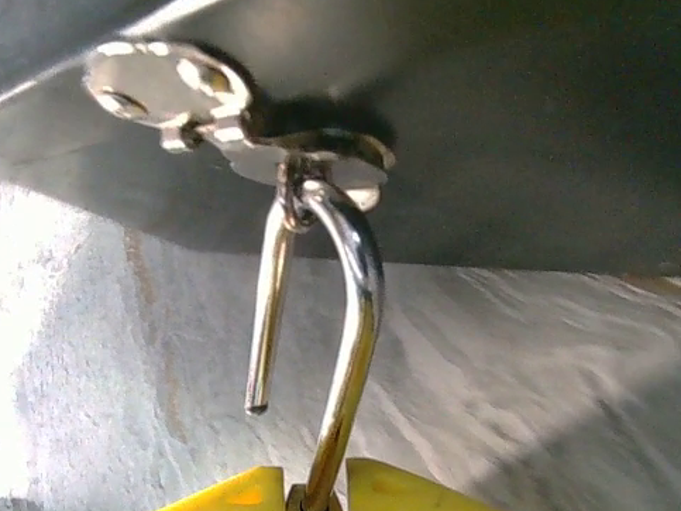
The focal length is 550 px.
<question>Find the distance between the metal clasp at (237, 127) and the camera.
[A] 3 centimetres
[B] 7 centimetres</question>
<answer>B</answer>
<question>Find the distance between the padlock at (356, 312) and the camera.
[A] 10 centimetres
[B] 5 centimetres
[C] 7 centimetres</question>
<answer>C</answer>
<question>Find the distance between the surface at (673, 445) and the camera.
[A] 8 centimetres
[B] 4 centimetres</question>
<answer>A</answer>
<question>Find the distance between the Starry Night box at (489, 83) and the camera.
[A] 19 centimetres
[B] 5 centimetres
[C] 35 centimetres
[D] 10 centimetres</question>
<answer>B</answer>
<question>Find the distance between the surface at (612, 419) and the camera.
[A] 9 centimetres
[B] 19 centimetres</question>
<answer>A</answer>
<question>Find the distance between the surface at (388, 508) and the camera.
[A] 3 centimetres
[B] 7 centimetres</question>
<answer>B</answer>
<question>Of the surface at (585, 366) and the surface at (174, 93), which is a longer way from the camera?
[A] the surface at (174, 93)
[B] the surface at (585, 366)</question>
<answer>B</answer>
